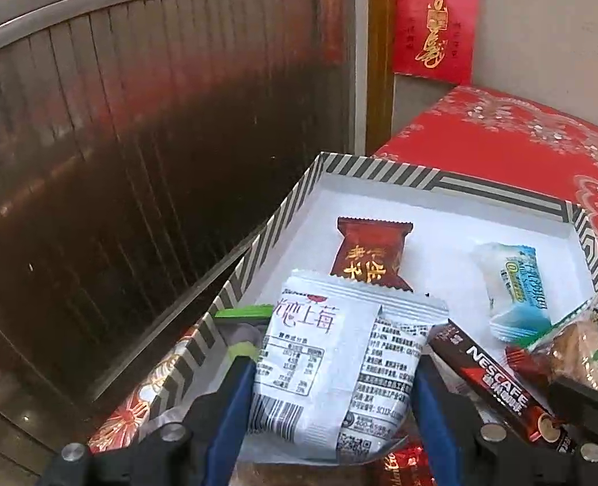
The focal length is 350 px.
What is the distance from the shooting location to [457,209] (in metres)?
0.263

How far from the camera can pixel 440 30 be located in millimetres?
586

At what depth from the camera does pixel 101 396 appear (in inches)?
15.43

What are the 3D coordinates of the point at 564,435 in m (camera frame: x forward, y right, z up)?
(0.104, 0.115, -0.083)

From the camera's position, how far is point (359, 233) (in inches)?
8.77

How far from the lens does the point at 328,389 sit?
10.0 centimetres

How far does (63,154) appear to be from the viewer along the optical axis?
0.284 meters

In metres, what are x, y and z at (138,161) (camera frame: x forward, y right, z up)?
(0.367, -0.184, 0.095)

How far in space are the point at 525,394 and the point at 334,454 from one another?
97 mm

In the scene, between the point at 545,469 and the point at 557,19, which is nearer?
the point at 545,469

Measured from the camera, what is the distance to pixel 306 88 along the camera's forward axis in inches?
23.10

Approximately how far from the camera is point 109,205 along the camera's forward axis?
1.151ft

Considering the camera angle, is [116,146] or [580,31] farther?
[580,31]

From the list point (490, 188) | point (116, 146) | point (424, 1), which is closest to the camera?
point (490, 188)

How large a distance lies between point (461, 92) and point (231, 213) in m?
0.459

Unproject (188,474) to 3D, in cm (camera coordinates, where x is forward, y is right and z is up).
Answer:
(6.4, -2.6, -5.1)

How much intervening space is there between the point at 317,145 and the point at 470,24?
40.8cm

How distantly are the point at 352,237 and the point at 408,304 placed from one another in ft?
0.346

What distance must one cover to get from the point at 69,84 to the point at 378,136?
2.209 feet

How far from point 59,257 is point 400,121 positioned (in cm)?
74.2

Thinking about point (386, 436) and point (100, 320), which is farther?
point (100, 320)

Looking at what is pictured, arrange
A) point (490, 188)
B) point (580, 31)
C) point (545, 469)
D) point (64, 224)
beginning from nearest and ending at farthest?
point (545, 469) → point (490, 188) → point (64, 224) → point (580, 31)

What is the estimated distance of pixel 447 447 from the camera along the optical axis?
69 millimetres
